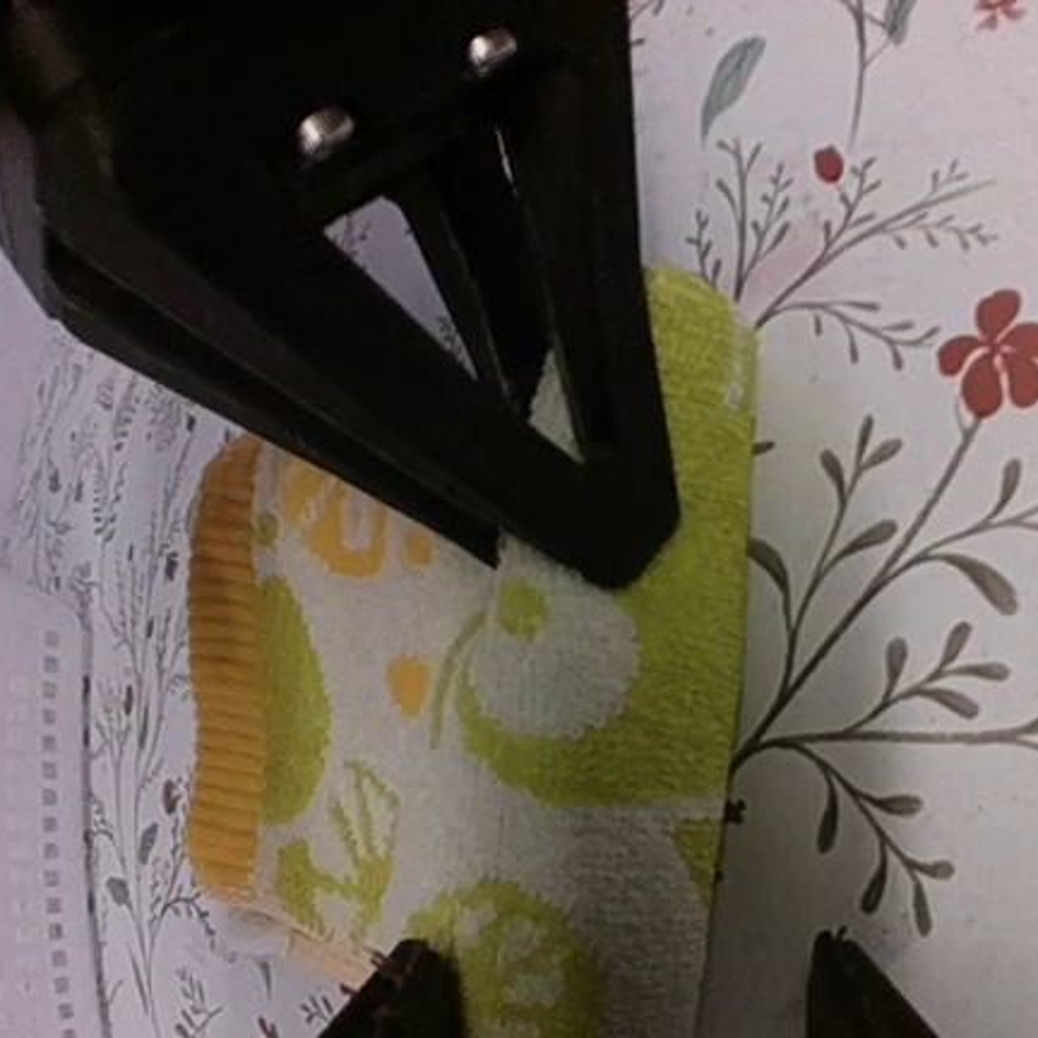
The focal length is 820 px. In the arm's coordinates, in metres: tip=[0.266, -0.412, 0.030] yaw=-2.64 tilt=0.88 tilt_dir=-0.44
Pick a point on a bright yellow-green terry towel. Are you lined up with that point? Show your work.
Bright yellow-green terry towel: at (464, 755)
Where the gripper would land, going straight down: (628, 979)
Error right in the picture ≈ -0.014 m
Error up in the picture ≈ 0.028 m
Picture right, in the arm's axes = (cos(yaw), sin(yaw)) = (cos(-2.64), sin(-2.64)) = (-0.877, -0.481)
Picture up, in the arm's axes = (-sin(yaw), cos(yaw)) = (0.481, -0.877)
Move = error right * picture right + error up * picture up = -0.014 * (-0.877, -0.481) + 0.028 * (0.481, -0.877) = (0.026, -0.018) m
Target = tip + move = (0.266, -0.412) + (0.026, -0.018) = (0.292, -0.430) m
Length of the move = sqrt(0.026^2 + (-0.018)^2) = 0.032 m
Lined up (within 0.02 m)? 0.032 >= 0.02, so no
